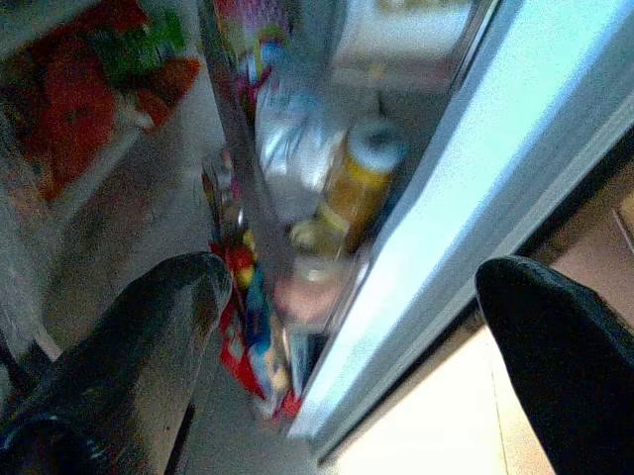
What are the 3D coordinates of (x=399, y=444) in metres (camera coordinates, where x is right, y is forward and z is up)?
(0.161, 0.772, -0.408)

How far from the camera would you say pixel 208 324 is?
3.75 inches

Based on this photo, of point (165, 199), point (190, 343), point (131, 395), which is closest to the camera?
point (131, 395)

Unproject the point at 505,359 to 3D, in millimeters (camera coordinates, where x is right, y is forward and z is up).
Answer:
(43, 92, -29)

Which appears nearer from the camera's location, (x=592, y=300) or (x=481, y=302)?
(x=592, y=300)

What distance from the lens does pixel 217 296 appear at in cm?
9.8

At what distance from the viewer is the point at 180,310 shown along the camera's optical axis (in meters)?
0.073

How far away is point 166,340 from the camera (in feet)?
0.223

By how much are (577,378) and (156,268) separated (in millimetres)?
81

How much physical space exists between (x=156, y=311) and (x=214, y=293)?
0.087ft

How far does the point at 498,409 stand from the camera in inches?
33.30

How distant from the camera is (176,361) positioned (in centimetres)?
7.4

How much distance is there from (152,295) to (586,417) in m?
0.077

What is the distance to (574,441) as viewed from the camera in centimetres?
7.0

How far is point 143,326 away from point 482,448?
90.9cm

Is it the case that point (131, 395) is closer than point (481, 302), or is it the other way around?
point (131, 395)

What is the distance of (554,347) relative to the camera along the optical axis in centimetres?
7.4

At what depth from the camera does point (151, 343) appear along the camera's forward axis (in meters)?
0.063

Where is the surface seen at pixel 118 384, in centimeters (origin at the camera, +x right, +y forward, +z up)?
(-2.9, 5.7, -2.2)

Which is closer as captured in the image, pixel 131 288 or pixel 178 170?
pixel 131 288

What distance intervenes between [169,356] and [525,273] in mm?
73

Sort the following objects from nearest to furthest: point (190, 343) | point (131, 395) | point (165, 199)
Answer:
1. point (131, 395)
2. point (190, 343)
3. point (165, 199)

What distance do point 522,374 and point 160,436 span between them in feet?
0.238
